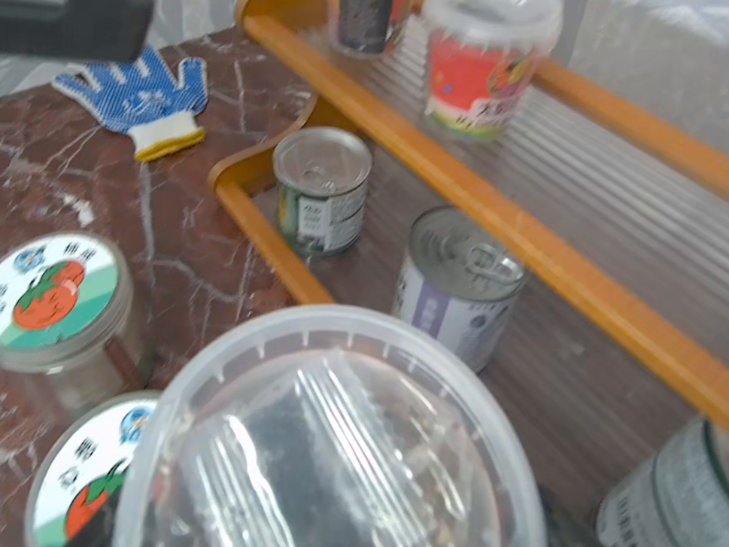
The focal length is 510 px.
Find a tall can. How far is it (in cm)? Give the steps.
Pixel: (458, 288)
Opposite edges: (407, 249), (507, 318)
Span in pixels = sqrt((507 - 407)^2 + (318 - 249)^2) = 121 px
Actual span: about 6.9 cm
Depth = focal length * actual span / span in pixels = 510 * 6.9 / 121 = 29.1 cm
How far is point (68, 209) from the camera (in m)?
0.454
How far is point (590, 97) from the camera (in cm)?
31.2
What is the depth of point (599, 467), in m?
0.318
